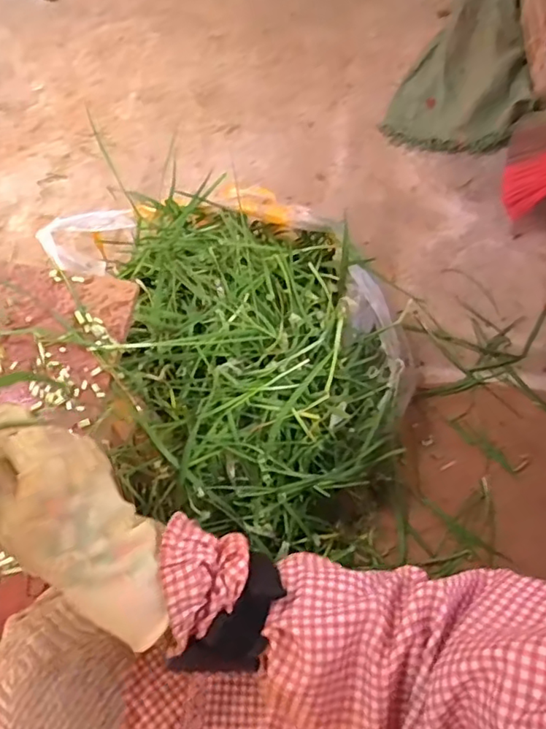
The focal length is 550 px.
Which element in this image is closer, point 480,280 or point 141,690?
point 141,690

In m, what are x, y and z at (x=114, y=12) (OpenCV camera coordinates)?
(-0.453, -1.009, 1.565)

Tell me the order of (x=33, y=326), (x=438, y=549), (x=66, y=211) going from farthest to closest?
(x=66, y=211)
(x=438, y=549)
(x=33, y=326)

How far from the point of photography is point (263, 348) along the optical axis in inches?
31.50

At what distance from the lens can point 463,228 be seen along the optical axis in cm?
120.5

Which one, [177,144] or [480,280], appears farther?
[177,144]

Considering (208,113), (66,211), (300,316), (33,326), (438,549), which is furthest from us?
(208,113)

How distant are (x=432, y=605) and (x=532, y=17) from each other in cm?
157.9

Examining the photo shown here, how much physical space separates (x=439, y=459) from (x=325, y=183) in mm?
702

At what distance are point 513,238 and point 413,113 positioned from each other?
431mm

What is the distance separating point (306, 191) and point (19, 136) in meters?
0.715

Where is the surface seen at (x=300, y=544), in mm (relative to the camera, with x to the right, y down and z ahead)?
(42, 274, 831)

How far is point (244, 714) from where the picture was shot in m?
0.402

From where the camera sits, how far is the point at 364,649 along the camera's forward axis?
1.052 ft

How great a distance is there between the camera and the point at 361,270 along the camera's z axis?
2.673ft

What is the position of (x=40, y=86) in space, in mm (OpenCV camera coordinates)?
(-607, -725, 1427)

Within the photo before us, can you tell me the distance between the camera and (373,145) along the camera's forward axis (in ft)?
4.304

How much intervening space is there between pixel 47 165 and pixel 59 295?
769 mm

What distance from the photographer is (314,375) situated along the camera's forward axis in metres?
0.788

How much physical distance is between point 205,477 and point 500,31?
4.988 feet

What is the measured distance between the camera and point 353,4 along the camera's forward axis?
1.613 metres

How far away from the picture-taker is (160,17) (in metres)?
1.559

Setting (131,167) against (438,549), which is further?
(131,167)
